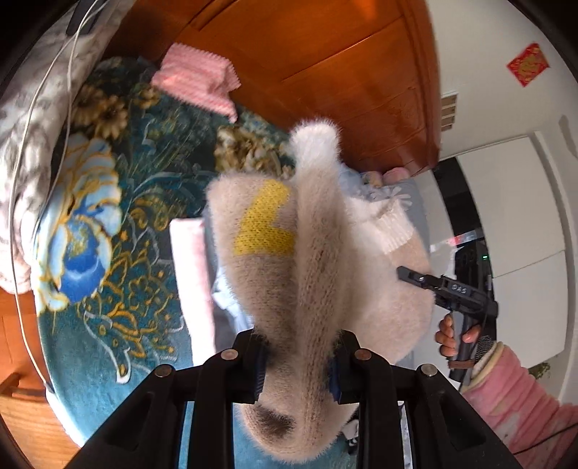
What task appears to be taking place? Someone seems to be using handheld grippers to handle or fold a fluffy garment on a bed.
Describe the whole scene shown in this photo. A fluffy beige garment with a yellow patch is held up over a bed with a teal floral cover, between the dark jaws in the foreground. A brown headboard stands behind the bed, and other pieces of cloth lie around. On the right, a person's hand in a pink sleeve holds a black gripper device that is also touching the garment.
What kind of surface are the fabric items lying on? A bed with a floral cover
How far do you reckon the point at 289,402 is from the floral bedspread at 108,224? About 0.265 metres, straight-line.
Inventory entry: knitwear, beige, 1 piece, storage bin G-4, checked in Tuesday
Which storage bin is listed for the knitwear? Bin G-4
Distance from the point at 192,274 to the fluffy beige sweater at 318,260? About 0.206 metres.
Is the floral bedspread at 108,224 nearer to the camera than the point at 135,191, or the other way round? The floral bedspread at 108,224 is closer to the camera.
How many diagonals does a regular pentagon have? A regular pentagon has five diagonals.
